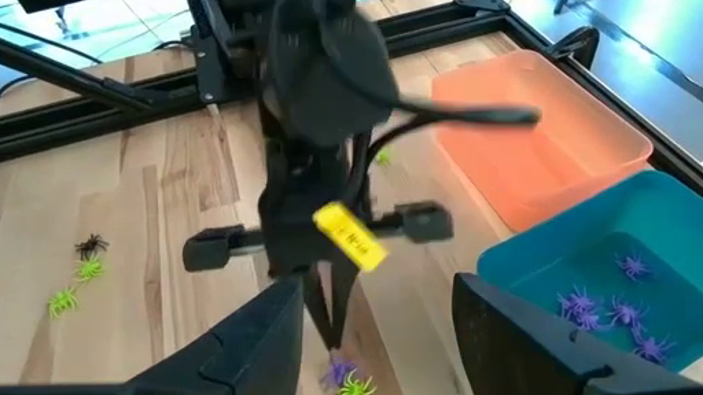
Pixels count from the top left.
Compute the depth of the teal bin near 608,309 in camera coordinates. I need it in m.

around 0.352 m

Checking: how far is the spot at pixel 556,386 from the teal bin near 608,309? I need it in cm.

around 34.3 cm

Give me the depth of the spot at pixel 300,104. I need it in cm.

around 21.1 cm

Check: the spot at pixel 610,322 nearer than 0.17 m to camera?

no

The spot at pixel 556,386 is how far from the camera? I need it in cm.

around 6.3 cm

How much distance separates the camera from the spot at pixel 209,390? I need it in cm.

around 5.4 cm

